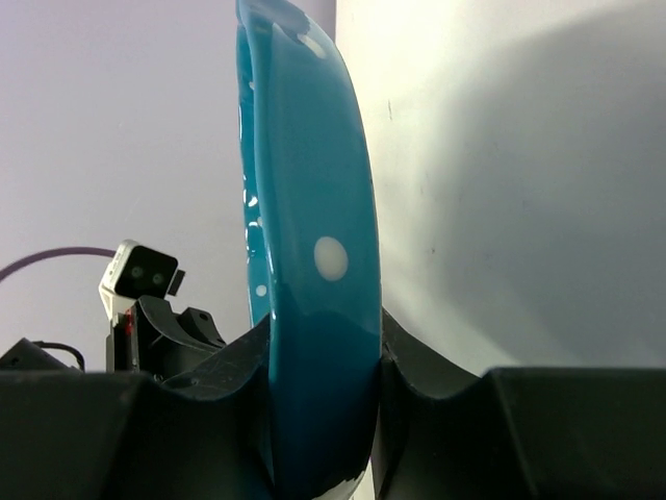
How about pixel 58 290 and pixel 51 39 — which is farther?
pixel 58 290

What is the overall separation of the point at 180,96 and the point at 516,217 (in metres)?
0.449

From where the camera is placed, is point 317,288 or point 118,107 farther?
point 118,107

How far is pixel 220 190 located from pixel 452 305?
387 millimetres

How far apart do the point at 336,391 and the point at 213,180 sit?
0.498 meters

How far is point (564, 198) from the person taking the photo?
0.164 meters

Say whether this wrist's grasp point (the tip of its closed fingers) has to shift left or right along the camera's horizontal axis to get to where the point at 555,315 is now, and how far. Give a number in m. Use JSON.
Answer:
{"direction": "right", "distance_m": 0.095}

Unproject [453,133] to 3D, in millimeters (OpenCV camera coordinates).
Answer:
(73, -68, 243)

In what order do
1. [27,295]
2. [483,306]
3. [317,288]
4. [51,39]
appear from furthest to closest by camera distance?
[27,295]
[51,39]
[483,306]
[317,288]

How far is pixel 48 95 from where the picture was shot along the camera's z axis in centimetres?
47.1

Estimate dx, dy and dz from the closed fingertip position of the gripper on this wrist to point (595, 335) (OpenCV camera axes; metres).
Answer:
(0.100, 0.012, 0.003)

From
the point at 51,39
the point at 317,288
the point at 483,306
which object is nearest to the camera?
the point at 317,288

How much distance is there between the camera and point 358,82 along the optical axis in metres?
0.407

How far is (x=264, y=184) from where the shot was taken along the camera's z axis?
0.080m

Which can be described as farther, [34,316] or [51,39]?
[34,316]

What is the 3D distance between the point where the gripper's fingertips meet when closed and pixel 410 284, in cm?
16.9

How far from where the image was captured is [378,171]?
0.362 m

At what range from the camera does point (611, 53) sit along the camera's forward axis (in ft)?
0.464

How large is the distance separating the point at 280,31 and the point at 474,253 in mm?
171

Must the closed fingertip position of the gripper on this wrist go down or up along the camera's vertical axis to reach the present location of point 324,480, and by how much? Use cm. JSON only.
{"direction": "down", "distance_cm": 2.8}

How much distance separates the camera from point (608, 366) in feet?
0.482

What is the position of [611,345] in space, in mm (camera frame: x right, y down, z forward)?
(101, 35, 146)

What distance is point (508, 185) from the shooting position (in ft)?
0.647

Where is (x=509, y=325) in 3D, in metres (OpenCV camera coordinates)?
(0.088, 0.038, 0.199)

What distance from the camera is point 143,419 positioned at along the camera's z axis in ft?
0.120

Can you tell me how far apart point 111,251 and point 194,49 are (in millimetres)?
277
